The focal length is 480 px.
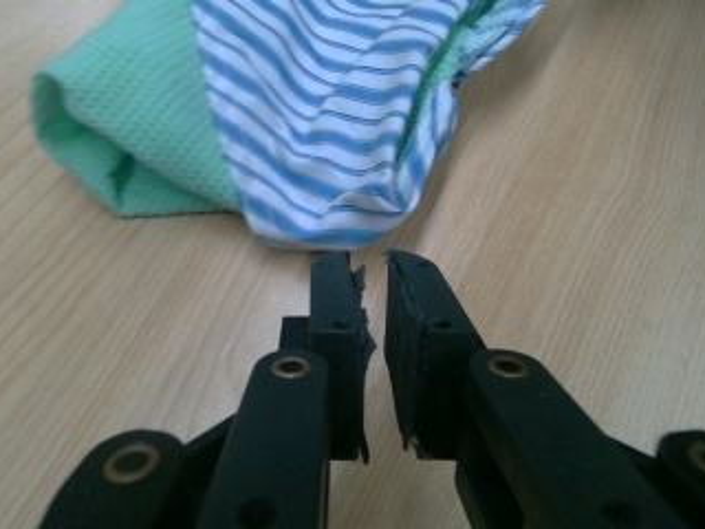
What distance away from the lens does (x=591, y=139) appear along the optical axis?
17.3cm

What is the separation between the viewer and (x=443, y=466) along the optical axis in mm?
123

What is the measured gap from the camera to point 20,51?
0.593 feet

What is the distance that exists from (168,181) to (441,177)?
9.0 cm

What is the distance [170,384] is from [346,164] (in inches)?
3.15

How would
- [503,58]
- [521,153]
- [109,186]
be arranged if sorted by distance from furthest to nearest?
[503,58] > [521,153] > [109,186]

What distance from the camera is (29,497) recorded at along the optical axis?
114 mm

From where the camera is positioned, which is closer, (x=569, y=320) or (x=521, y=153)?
(x=569, y=320)

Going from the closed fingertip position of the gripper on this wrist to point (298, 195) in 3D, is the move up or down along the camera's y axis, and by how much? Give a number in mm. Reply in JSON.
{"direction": "up", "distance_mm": 28}

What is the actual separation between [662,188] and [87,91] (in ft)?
0.595

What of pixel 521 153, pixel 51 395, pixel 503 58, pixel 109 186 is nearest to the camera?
pixel 51 395

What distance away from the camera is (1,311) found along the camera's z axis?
0.439ft

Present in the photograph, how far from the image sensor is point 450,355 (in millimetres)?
74

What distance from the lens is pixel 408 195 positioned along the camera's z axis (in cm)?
13.7

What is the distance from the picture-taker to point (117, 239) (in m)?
0.147

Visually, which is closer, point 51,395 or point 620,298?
point 51,395

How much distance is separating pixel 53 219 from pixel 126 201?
25 mm

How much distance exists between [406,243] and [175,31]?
0.096 metres

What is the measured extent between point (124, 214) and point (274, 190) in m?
0.053

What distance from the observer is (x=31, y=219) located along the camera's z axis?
14.8 cm

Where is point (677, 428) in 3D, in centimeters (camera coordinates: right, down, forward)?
(8.5, 4.3, 13.0)

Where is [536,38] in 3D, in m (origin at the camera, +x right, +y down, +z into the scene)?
(0.073, -0.090, 0.196)

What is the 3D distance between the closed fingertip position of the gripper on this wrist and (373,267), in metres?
0.031

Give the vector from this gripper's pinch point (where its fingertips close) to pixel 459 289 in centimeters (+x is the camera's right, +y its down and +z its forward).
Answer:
(3.0, 0.0, 3.2)

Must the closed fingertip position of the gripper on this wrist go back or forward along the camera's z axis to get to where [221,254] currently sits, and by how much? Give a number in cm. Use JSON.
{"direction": "forward", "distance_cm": 3.3}

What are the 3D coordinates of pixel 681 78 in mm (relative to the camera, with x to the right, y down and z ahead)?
(124, -70, 188)

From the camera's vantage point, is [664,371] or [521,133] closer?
[664,371]
